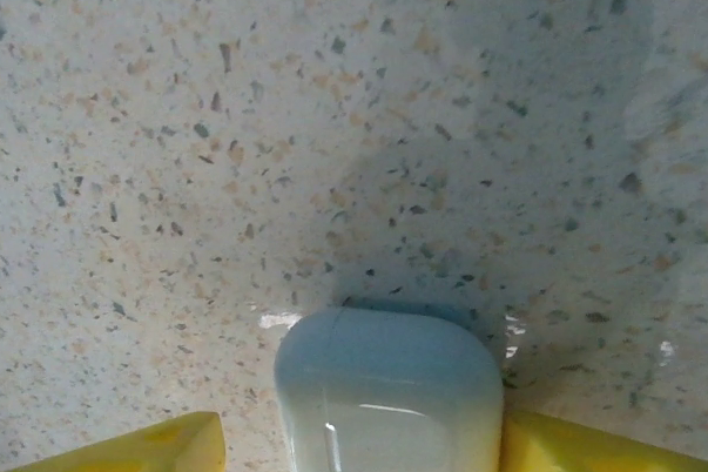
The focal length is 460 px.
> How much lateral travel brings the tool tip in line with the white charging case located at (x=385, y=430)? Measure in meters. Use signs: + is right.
0.005
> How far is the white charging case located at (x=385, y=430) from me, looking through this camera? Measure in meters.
0.086
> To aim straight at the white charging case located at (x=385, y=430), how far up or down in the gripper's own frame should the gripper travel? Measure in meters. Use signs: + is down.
-0.007
